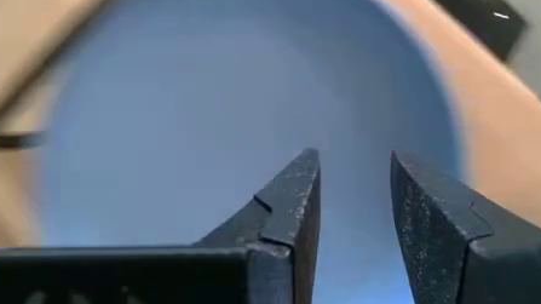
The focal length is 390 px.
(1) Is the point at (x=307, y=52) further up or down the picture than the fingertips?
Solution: Up.
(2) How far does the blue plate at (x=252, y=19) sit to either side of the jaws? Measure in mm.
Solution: 40 millimetres to the left.
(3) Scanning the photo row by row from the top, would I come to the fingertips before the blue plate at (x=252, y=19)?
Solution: No.
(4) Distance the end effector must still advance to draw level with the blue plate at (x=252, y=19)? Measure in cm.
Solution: 7.4 centimetres.
